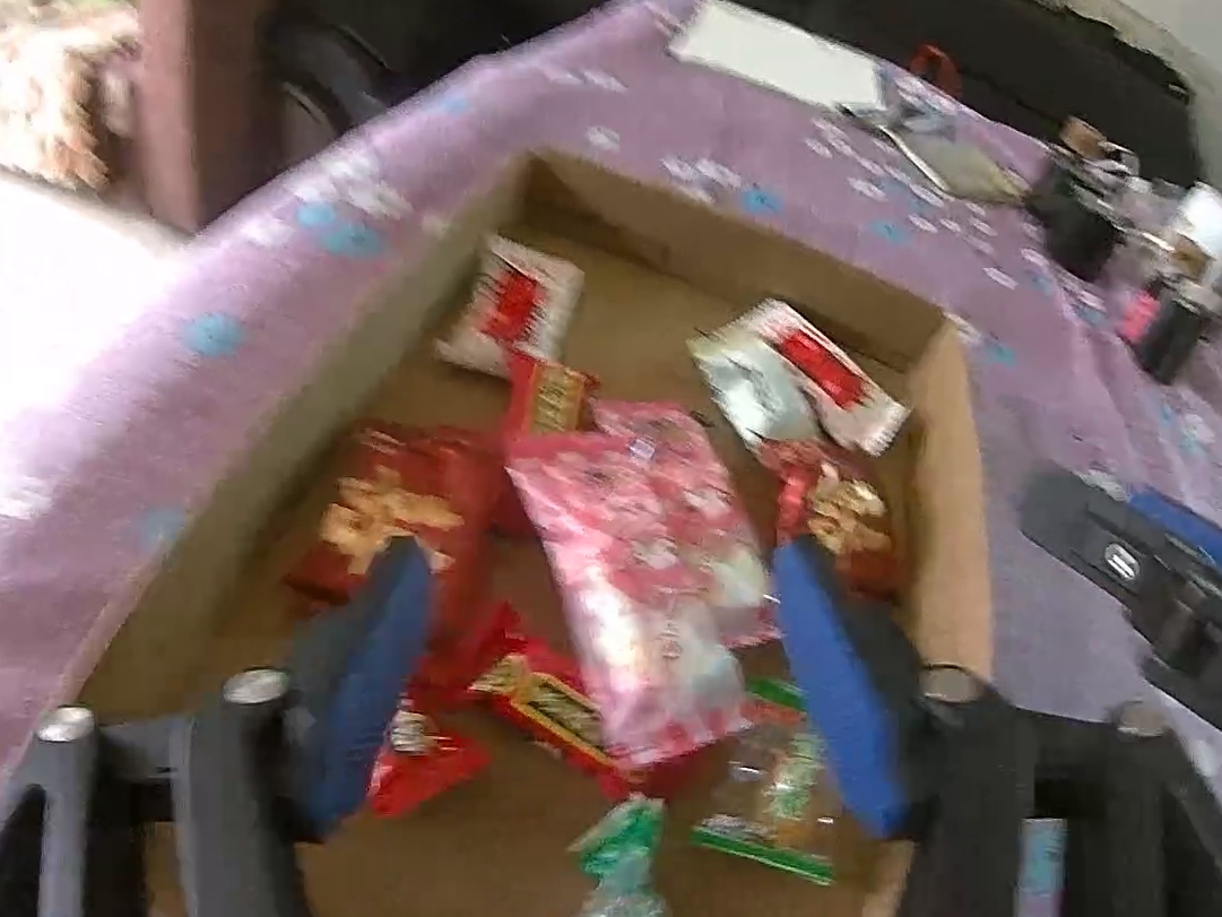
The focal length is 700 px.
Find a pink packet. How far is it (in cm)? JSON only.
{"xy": [637, 574], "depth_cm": 16.8}
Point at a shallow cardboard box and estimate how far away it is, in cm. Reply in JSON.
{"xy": [958, 483], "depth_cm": 22.4}
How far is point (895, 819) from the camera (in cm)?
6.1
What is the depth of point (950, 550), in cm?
20.8
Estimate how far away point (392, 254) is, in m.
0.27
